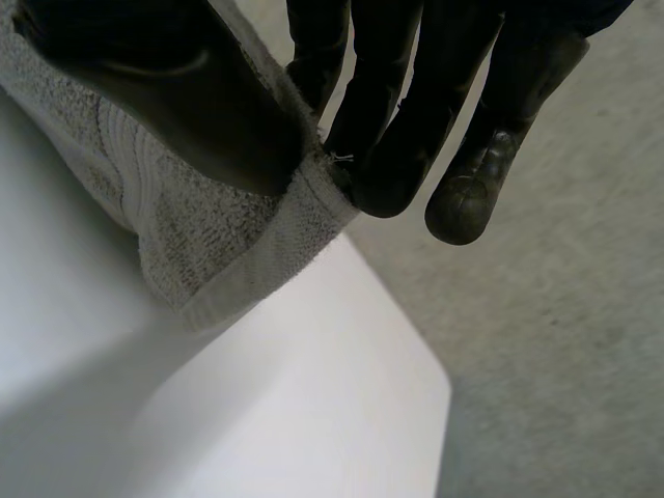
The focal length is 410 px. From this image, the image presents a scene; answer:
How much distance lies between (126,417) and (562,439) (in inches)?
28.75

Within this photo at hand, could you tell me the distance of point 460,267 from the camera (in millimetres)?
715

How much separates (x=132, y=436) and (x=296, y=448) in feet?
0.50

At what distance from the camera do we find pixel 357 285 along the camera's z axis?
682 millimetres

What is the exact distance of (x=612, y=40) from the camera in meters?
0.57

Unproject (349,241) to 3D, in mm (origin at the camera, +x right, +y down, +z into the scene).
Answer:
(39, -8, 771)

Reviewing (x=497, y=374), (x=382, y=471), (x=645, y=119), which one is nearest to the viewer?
(x=382, y=471)

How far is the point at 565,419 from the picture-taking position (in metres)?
0.70

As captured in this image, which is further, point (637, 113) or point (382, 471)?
point (637, 113)

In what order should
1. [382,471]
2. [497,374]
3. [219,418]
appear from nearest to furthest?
[219,418]
[382,471]
[497,374]

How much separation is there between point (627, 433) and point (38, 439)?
0.81m

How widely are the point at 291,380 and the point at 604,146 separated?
0.56 metres

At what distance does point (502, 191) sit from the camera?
0.66 metres

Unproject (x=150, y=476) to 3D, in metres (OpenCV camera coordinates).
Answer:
(-0.117, 0.153, 0.268)

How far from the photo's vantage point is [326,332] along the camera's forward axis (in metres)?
0.52

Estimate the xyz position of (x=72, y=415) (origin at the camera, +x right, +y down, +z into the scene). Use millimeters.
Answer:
(-163, 108, 257)

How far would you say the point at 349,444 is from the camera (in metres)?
0.43

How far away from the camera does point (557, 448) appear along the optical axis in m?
0.71

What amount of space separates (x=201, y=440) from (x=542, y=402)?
24.76 inches

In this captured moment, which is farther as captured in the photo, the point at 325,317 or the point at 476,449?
the point at 476,449

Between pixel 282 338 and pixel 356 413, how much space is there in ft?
0.40

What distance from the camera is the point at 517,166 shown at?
0.65 meters

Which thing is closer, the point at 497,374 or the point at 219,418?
the point at 219,418
